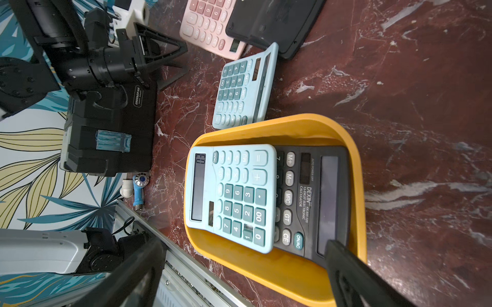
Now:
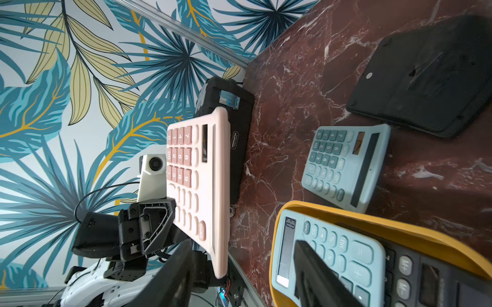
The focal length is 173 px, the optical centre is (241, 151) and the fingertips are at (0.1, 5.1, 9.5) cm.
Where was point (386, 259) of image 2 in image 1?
[277, 159]
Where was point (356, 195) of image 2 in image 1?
[255, 117]
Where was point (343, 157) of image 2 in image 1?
[245, 86]
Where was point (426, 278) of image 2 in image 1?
[303, 163]
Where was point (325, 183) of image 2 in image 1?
[231, 116]
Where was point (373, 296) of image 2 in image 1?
[269, 191]
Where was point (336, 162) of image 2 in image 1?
[240, 93]
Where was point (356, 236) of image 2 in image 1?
[255, 146]
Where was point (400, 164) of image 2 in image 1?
[287, 85]
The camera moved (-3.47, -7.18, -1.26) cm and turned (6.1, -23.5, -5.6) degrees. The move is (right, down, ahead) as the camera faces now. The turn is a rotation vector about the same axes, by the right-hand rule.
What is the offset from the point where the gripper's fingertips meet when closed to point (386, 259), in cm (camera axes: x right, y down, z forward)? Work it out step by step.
In image 1: (277, 159)
Lens distortion: small, but non-square pixels can throw off triangulation
Depth ~ 19.2 cm
Right of the camera ~ 16.1 cm
Down from the camera ~ 11.3 cm
Offset = (right, down, depth) - fingertips = (16.1, 11.3, 19.2) - (0.1, 5.1, 9.5) = (16.0, 6.2, 9.7) cm
Between the fingers? no
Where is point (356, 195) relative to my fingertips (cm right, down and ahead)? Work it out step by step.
In image 1: (255, 117)
Lens distortion: small, but non-square pixels can throw off triangulation
Depth ~ 23.7 cm
Right of the camera ~ 15.7 cm
Down from the camera ~ 5.7 cm
Offset = (right, down, depth) - fingertips = (15.7, 5.7, 23.7) - (0.1, 5.1, 9.5) = (15.6, 0.6, 14.2) cm
Between the fingers? no
